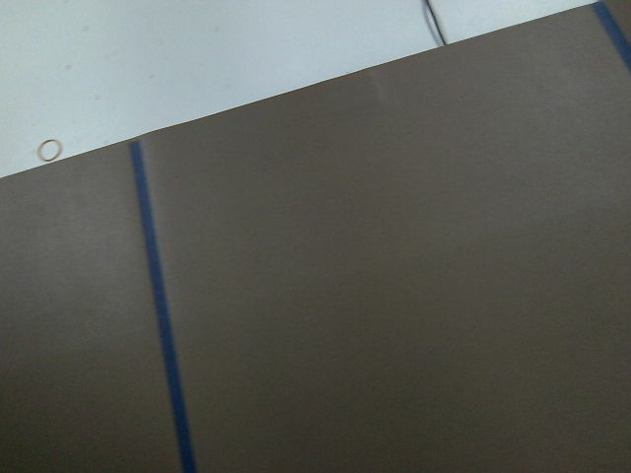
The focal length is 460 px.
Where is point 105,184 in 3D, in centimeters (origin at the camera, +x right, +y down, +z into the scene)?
(-17.8, -4.6, 38.8)

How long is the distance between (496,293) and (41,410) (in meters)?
0.339

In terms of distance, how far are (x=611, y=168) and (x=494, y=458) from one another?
22.1 centimetres

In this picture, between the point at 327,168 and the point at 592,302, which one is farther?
the point at 327,168

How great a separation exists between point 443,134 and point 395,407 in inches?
8.15

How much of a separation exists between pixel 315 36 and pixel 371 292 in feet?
0.836

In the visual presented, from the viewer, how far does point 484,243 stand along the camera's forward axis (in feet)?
1.082

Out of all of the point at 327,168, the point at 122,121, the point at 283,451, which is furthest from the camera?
the point at 122,121

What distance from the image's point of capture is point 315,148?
37.1cm

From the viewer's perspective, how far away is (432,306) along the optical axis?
31.9 centimetres

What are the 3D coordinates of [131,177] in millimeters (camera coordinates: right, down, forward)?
(-155, -52, 387)

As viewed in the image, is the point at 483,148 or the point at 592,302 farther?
the point at 483,148

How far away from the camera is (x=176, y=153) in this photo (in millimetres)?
387

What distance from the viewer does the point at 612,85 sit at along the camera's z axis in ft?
1.161

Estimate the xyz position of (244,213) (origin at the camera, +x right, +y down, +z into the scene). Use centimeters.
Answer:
(-5.7, -2.0, 36.2)

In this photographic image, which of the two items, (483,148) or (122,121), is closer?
(483,148)

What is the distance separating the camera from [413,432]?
29.8 centimetres

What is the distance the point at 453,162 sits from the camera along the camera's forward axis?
35.2 centimetres

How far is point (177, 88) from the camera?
1.442ft

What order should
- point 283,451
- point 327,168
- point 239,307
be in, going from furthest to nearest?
point 327,168
point 239,307
point 283,451

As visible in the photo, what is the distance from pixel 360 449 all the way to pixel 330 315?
0.089 meters

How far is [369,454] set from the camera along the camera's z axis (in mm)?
297

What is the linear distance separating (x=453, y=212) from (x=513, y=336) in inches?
3.79
